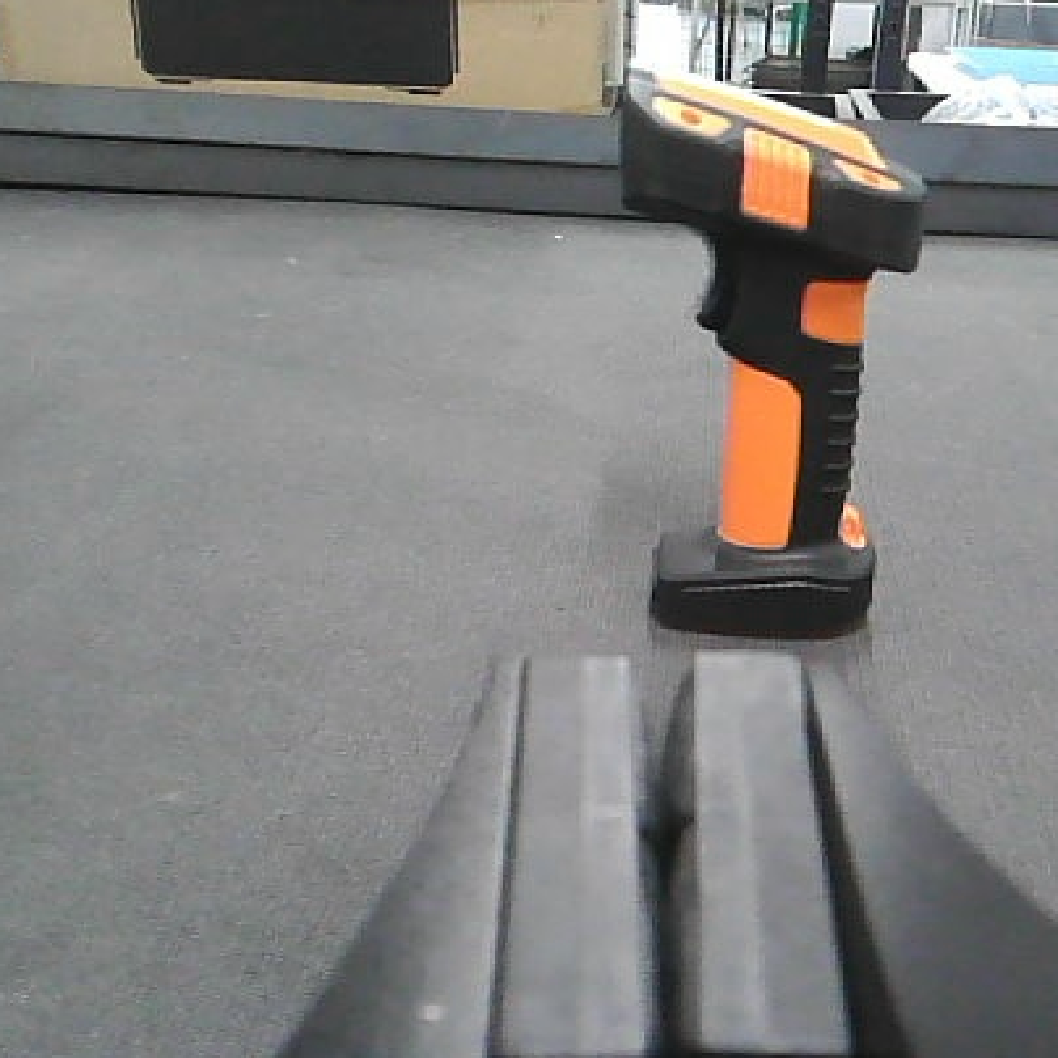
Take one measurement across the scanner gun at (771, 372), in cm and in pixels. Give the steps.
Real size ≈ 18.0 cm
Endpoints: (771, 98), (771, 635)
Size in pixels = 635 − 98 = 537 px
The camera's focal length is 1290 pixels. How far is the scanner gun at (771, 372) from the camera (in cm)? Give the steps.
Depth = focal length × real size ÷ size in pixels = 1290 × 18.0 ÷ 537 = 43.2 cm
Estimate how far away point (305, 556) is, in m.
0.488
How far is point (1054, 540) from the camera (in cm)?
52.6
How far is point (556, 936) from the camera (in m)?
0.078
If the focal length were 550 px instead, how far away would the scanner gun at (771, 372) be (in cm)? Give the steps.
Depth = focal length × real size ÷ size in pixels = 550 × 18.0 ÷ 537 = 18.4 cm
